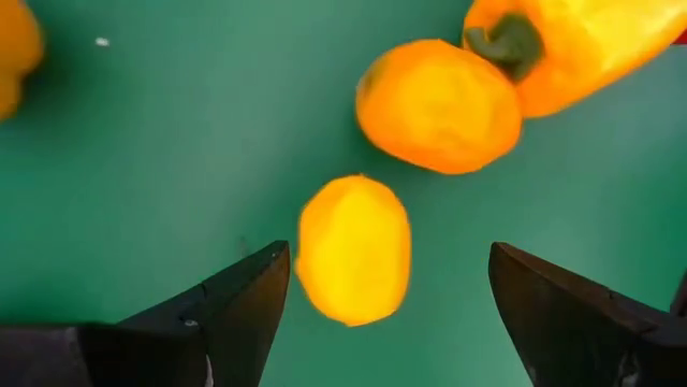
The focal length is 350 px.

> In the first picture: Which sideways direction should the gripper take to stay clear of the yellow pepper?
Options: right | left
left
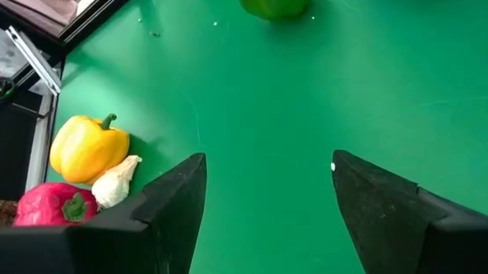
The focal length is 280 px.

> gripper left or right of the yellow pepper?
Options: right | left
right
